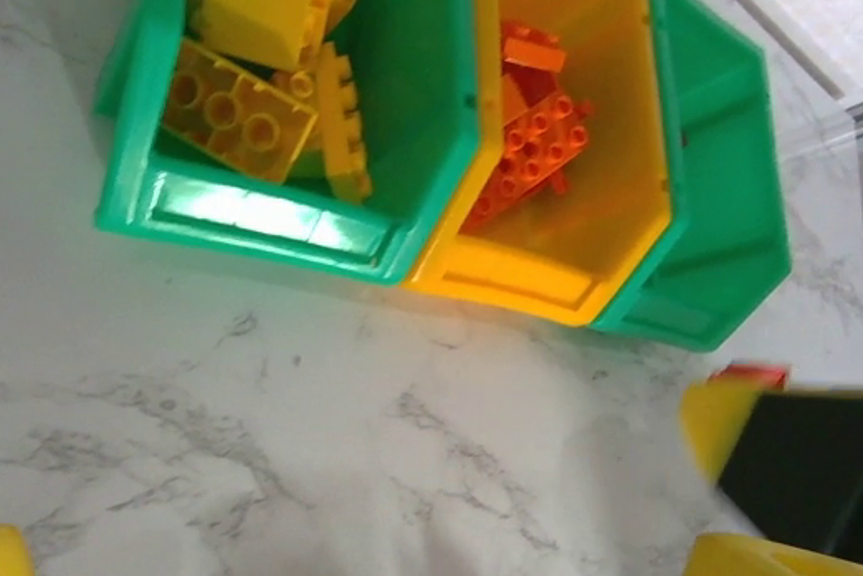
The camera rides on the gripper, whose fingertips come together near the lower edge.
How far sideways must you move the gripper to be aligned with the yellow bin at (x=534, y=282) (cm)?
8.1 centimetres to the right
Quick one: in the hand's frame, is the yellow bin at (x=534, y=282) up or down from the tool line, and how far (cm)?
4.3 centimetres down
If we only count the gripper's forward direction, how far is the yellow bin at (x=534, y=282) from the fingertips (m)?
0.212 metres
